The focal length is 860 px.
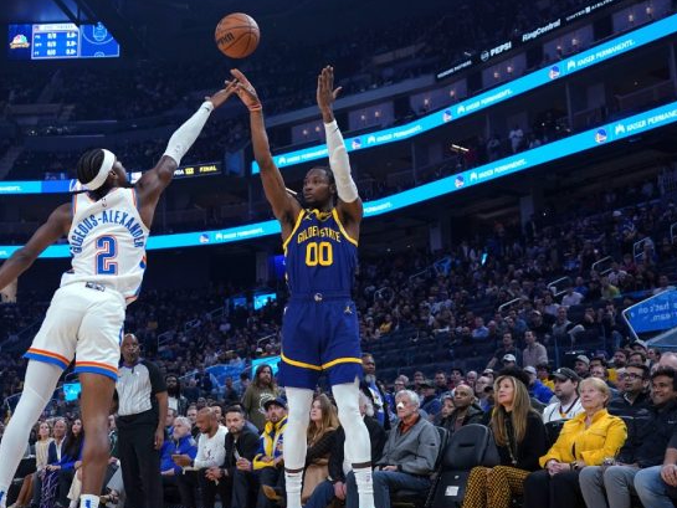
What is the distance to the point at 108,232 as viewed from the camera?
450 cm

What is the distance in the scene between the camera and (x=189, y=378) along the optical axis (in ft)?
74.7

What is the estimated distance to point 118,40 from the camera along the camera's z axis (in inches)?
1379

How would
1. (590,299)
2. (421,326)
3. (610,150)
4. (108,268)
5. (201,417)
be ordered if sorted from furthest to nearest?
(610,150) > (421,326) > (590,299) > (201,417) > (108,268)

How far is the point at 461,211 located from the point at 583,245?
11.4 metres

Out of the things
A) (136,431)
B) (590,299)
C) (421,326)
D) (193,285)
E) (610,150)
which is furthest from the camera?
(193,285)

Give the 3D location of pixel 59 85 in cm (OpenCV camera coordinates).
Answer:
(-1390, -841, 4239)

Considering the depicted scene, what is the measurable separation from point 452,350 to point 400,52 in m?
20.4

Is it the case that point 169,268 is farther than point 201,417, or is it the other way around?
point 169,268

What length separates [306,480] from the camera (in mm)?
7363

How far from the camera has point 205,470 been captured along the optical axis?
8.50 m

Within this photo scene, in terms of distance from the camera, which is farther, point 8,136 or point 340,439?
point 8,136

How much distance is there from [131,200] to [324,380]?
1208cm

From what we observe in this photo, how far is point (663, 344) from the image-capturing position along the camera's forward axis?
14139 mm

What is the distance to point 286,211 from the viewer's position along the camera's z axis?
520cm

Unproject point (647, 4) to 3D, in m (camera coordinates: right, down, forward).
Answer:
(9.39, -7.60, 26.81)

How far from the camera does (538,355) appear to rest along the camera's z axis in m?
14.2

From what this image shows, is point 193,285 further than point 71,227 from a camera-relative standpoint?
Yes

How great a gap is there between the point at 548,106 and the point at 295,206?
26955 mm

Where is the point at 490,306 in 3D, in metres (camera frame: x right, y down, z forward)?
(3.70, 1.28, 21.33)

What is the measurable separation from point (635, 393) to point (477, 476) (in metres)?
1.52

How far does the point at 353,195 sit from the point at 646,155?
995 inches

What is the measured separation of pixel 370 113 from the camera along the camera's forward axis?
113 ft
